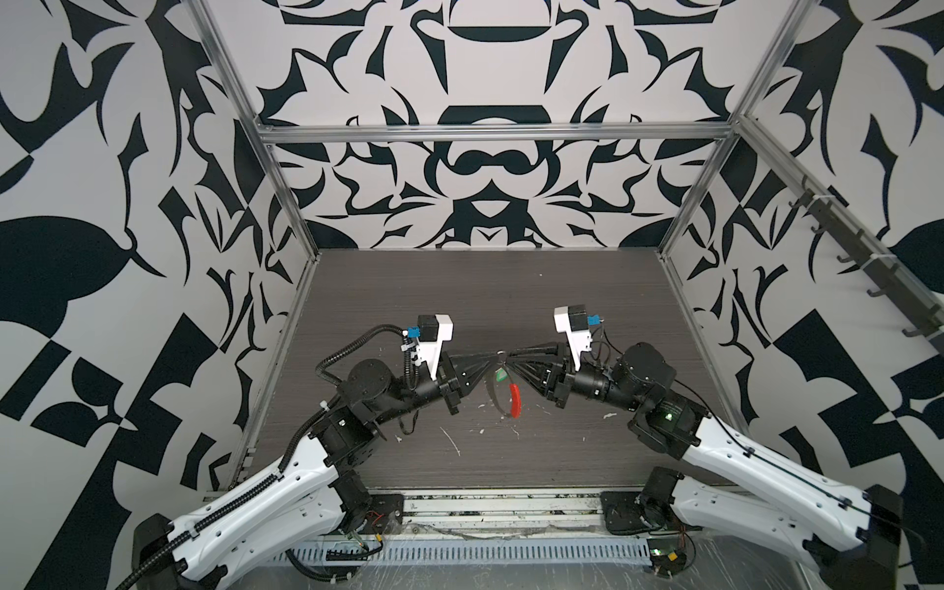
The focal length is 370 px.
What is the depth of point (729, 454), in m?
0.48
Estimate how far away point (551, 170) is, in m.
1.06
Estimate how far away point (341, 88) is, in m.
0.88
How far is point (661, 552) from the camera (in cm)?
72.6
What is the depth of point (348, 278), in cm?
120.4
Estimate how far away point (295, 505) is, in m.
0.59
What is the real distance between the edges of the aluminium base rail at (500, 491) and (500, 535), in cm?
7.6
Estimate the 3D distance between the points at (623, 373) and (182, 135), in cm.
90.3
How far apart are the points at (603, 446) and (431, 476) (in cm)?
38.8
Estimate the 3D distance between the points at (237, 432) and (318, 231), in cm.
62.9
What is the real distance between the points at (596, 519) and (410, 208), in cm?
92.5
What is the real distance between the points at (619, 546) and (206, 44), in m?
1.32
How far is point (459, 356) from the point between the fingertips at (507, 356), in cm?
8.0
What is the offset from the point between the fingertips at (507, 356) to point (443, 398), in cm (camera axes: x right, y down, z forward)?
-9.8, 4.8, -6.3
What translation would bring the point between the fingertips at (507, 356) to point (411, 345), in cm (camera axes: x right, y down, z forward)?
-14.3, -2.8, -7.0
